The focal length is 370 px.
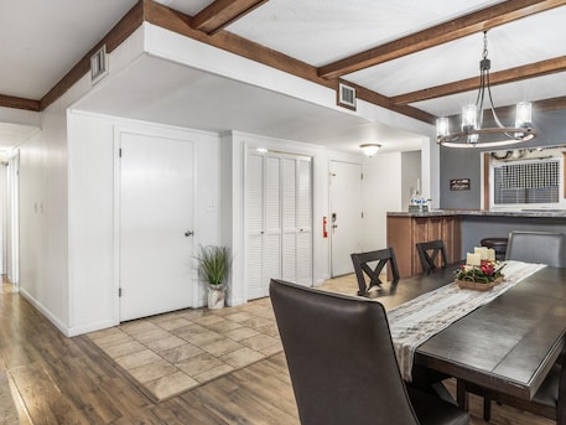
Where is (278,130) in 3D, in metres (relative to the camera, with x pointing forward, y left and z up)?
(4.39, 0.04, 0.96)

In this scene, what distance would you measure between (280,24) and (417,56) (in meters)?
1.19

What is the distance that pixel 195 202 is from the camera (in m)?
4.51

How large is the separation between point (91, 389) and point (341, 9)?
9.64 feet

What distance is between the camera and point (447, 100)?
4.12 m

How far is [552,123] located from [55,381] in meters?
5.32

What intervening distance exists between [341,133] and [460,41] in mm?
1978

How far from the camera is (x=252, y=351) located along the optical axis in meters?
3.13

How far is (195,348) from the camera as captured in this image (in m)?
3.24

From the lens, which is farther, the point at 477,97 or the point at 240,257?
the point at 240,257

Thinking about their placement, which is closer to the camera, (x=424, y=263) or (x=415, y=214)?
(x=424, y=263)

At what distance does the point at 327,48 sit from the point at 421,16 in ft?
2.45

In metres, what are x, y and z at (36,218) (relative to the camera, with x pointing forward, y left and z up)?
(4.76, 2.92, -0.08)

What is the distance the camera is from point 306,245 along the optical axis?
5.37m

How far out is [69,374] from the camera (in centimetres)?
285

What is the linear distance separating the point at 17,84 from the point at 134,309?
250cm

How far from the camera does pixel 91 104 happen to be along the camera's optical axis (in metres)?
3.45

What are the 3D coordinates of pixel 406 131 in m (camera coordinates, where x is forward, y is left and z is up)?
(4.42, -1.52, 0.98)

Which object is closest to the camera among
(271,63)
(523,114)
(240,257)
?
(523,114)

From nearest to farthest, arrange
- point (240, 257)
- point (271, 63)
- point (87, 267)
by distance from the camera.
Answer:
point (271, 63)
point (87, 267)
point (240, 257)

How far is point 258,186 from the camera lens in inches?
188

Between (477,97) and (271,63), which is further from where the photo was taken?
(477,97)

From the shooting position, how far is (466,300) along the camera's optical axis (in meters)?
1.81
